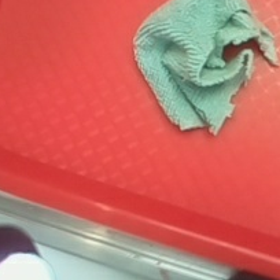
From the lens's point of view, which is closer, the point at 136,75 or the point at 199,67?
the point at 199,67

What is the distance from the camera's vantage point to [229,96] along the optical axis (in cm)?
23.4

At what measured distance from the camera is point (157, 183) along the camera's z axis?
251 mm

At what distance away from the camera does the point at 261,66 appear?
24.0cm

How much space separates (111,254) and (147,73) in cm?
10.0

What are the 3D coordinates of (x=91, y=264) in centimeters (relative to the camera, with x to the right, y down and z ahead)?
(-2.6, 6.7, 26.0)

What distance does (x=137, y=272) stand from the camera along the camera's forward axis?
25.5 centimetres

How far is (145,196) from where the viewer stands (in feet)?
0.83

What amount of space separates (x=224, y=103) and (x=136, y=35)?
58 millimetres

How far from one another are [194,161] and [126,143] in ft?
0.13

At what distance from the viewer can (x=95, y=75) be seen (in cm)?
26.0

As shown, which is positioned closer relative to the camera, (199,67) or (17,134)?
(199,67)

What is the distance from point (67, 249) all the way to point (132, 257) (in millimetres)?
36

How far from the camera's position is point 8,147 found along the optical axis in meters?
0.27

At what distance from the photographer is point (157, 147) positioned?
252 mm

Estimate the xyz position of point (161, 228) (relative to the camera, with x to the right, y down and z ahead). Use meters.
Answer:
(0.011, 0.046, 0.239)
